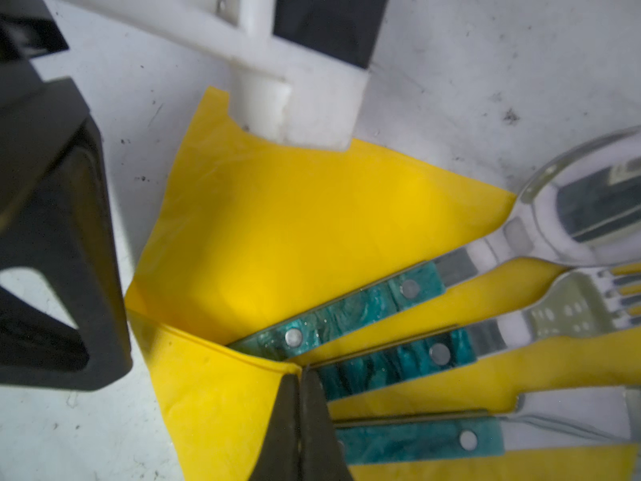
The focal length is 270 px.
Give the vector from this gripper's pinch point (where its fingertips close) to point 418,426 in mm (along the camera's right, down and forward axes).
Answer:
(44, 14, 7)

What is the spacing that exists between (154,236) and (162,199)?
1.7cm

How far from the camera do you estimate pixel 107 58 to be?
12.3cm

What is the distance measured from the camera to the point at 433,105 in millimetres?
120

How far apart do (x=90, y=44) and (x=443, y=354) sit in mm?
210

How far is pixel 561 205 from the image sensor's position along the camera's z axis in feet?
0.34

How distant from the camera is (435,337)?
0.11 meters

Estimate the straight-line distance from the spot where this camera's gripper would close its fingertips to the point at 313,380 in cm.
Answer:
1.1

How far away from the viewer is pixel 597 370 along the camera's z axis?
0.11 m

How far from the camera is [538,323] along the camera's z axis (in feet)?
0.35

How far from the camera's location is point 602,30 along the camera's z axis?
12.2cm

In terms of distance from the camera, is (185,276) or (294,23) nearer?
(294,23)

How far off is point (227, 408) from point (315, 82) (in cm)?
10.8

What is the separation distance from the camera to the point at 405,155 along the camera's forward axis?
0.383ft

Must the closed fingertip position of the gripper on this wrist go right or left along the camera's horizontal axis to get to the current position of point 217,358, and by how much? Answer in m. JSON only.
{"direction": "left", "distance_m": 0.030}

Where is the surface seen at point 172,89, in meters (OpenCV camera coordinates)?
(-0.071, -0.068, 0.121)

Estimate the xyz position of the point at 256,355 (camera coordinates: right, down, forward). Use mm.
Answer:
(-26, 42, 106)

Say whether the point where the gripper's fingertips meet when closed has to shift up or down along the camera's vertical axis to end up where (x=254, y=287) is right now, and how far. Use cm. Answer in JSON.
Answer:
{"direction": "up", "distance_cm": 3.0}

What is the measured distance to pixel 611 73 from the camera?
12.1cm

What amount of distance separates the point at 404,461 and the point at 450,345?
0.139 feet

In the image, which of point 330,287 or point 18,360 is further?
point 330,287

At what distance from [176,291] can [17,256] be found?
0.07 meters

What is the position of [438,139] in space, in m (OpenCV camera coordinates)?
(0.049, -0.040, 0.119)

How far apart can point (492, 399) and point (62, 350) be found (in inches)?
5.84
